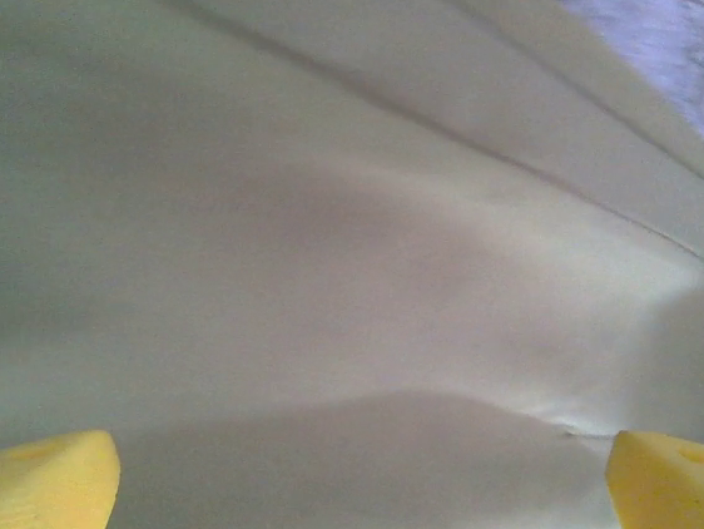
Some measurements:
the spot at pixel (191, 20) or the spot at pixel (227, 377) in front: the spot at pixel (191, 20)
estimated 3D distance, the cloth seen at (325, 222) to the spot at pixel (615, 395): 7.3 inches
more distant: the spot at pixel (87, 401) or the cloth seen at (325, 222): the cloth seen at (325, 222)
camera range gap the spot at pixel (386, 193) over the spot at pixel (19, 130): 1.9 inches
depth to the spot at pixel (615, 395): 9.5 inches
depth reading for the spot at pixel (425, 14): 6.0 inches
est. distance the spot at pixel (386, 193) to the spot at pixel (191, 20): 2.9 inches
